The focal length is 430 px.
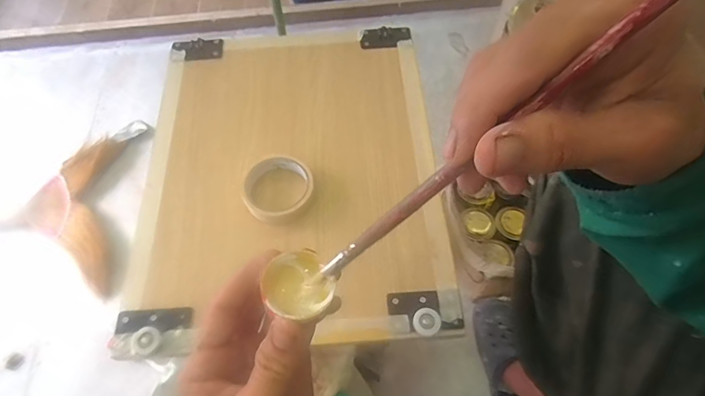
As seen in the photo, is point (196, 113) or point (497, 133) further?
point (196, 113)

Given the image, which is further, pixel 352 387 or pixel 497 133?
pixel 352 387

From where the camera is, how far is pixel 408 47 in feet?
2.288

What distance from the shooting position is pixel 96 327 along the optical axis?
0.831 m

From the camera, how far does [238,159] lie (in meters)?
0.602

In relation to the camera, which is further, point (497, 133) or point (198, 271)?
point (198, 271)

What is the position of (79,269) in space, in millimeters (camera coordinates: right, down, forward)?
(-566, 149, 886)

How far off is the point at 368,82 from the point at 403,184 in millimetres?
192

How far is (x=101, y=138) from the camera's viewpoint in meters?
1.038

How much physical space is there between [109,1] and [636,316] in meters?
2.357

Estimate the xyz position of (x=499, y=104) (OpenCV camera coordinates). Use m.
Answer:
(0.052, -0.033, 0.152)

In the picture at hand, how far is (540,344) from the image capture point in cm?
55.9

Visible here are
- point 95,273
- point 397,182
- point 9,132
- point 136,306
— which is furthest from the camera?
point 9,132

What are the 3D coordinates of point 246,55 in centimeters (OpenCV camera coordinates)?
(-17.5, -23.5, 70.3)

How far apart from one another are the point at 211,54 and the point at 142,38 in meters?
0.700

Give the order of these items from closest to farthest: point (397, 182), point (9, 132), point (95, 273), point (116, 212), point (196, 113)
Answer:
point (397, 182) → point (196, 113) → point (95, 273) → point (116, 212) → point (9, 132)

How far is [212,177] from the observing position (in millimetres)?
584

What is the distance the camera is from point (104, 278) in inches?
34.50

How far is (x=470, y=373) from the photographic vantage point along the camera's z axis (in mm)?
764

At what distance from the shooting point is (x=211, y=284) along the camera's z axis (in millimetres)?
514

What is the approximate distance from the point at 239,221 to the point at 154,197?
4.99 inches

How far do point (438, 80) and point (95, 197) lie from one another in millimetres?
890

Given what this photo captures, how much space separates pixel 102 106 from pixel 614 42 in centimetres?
125.5
